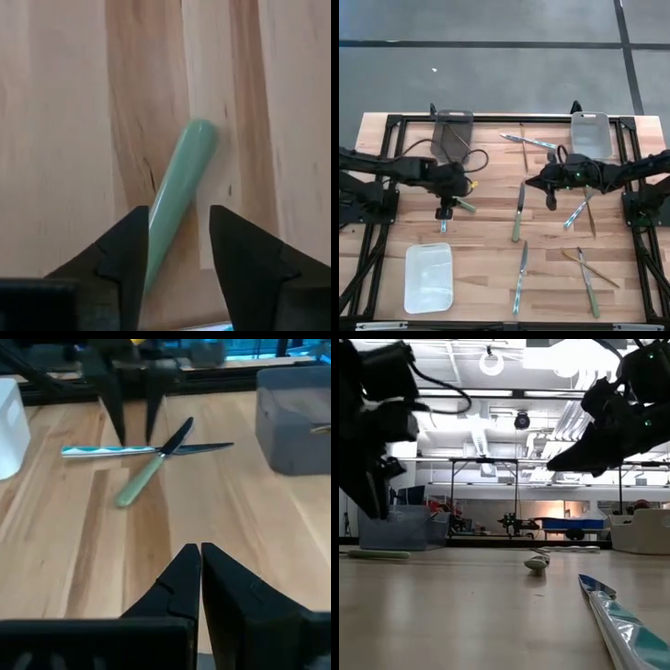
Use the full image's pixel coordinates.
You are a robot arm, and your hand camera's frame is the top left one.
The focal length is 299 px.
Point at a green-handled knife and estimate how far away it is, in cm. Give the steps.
Location: (173, 195)
Opposite edges: (156, 199), (186, 212)
Size in pixels = sqrt((186 - 156)^2 + (212 - 199)^2) = 33 px
Actual size: about 1.7 cm
Depth = focal length * actual size / size in pixels = 299 * 1.7 / 33 = 15.4 cm
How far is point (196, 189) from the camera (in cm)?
15.9
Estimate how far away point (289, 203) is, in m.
0.16
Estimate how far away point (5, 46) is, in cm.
16.3
